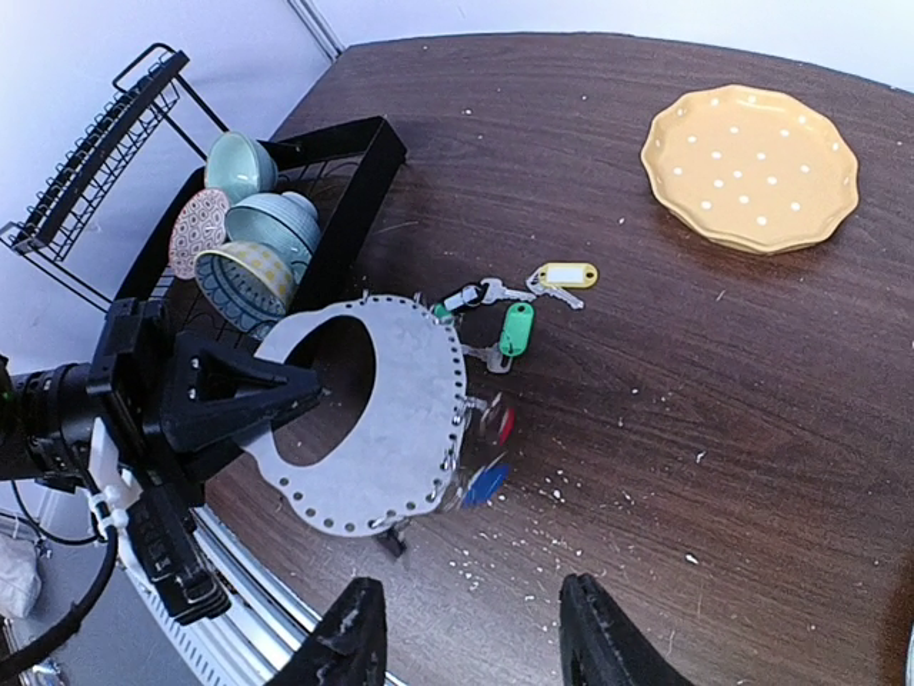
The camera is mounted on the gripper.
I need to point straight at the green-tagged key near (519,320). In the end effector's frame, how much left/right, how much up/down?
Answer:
Aligning the claw with the green-tagged key near (519,320) in the gripper's frame takes 42 millimetres right and 52 millimetres down.
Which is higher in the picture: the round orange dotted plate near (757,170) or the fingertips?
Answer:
The round orange dotted plate near (757,170) is higher in the picture.
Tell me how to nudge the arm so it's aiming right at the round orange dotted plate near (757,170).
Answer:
252 millimetres right and 82 millimetres up should do it.
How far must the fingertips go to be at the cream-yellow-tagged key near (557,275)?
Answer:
325 millimetres away.
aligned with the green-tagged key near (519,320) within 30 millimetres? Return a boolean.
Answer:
false
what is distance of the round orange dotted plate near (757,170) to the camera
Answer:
It's about 349 millimetres away.
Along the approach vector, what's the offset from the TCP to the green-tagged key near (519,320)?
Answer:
Estimated 296 millimetres.
